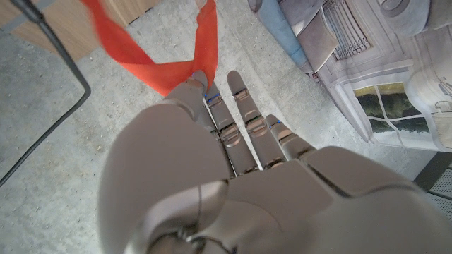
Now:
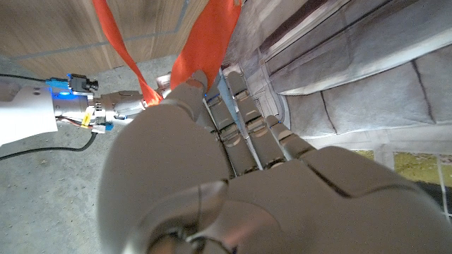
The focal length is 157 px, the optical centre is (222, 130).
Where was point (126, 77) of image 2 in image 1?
[146, 32]
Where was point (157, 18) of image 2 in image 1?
out of view
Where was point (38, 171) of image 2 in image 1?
[98, 157]
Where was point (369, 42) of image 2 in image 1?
out of view
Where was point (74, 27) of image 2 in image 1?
out of view
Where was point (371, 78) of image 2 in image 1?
out of view
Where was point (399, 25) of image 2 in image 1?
out of view
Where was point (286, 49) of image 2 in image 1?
out of view
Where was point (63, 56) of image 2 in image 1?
[59, 11]
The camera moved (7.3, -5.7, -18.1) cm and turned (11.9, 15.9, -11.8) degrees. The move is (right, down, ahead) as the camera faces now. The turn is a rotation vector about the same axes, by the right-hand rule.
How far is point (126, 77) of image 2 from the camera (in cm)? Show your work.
Same point in image 1: (146, 32)
Lens distortion: small, but non-square pixels can throw off triangulation
Depth ≈ 74.8 cm
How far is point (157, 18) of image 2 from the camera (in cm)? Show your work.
Same point in image 1: out of view, so can't triangulate
Depth ≈ 51.2 cm
